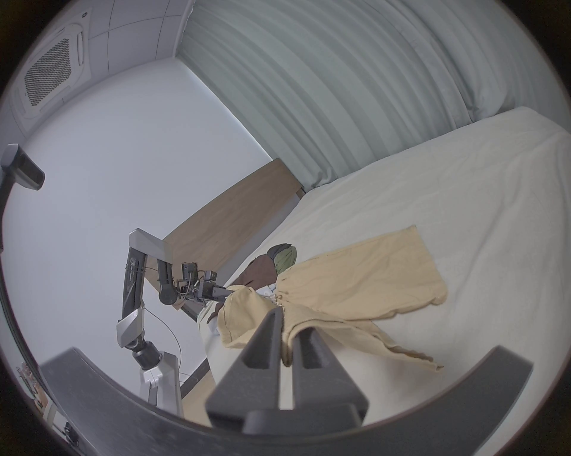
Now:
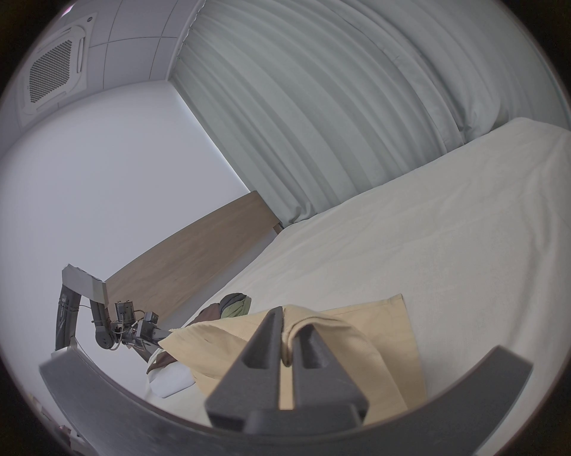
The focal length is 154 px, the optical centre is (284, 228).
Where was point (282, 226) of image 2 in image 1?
[304, 191]
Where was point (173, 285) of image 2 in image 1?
[214, 247]
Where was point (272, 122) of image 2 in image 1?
[293, 93]
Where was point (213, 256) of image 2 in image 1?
[247, 219]
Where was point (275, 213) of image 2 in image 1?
[298, 178]
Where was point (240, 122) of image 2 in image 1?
[260, 93]
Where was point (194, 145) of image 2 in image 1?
[214, 118]
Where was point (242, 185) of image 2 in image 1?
[265, 154]
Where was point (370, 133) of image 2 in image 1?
[388, 106]
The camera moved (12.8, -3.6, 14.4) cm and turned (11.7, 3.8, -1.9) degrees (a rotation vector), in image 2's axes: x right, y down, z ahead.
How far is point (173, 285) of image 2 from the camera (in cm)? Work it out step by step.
Match in image 1: (214, 247)
Lens distortion: too large to triangulate
Estimated depth ≈ 79.4 cm
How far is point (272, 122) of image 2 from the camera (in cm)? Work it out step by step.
Match in image 1: (293, 93)
Lens distortion: too large to triangulate
Estimated depth ≈ 103.8 cm
